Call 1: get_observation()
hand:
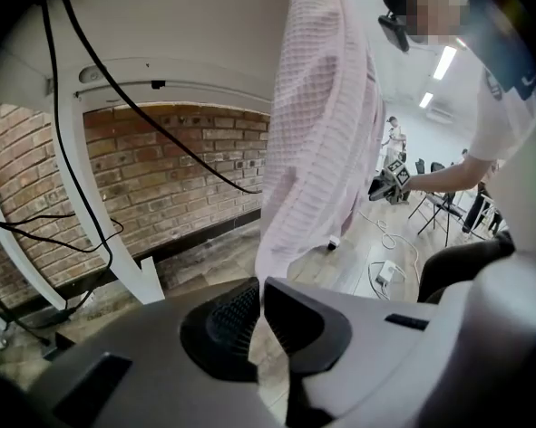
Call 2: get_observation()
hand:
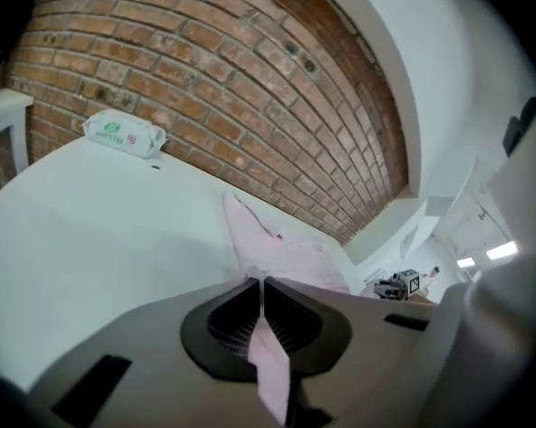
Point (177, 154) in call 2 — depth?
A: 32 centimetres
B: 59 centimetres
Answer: A: 32 centimetres
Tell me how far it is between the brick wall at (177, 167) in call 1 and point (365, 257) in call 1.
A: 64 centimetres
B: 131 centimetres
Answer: B: 131 centimetres
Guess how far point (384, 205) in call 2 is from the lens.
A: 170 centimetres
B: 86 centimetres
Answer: B: 86 centimetres
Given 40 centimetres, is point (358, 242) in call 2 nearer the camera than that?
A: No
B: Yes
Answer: A: No
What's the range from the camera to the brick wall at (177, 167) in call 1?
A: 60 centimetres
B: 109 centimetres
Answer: A: 60 centimetres
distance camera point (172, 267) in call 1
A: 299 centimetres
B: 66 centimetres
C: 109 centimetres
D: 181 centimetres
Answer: B: 66 centimetres
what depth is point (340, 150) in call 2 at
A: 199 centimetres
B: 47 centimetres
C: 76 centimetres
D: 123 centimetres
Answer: B: 47 centimetres
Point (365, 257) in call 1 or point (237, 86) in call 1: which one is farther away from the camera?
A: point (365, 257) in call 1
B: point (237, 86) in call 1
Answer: A: point (365, 257) in call 1
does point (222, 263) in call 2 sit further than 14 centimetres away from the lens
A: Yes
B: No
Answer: A: Yes
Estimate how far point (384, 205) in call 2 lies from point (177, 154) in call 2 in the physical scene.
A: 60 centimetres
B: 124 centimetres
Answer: B: 124 centimetres
